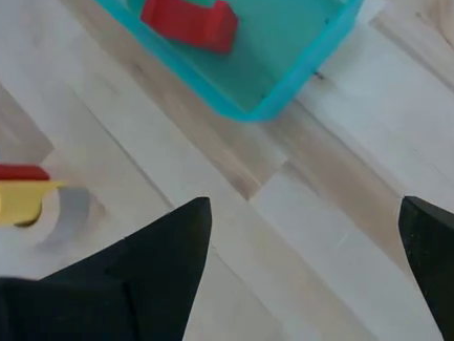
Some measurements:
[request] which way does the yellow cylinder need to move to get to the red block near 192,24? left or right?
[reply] Right.
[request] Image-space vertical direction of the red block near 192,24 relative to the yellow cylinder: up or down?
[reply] Up.
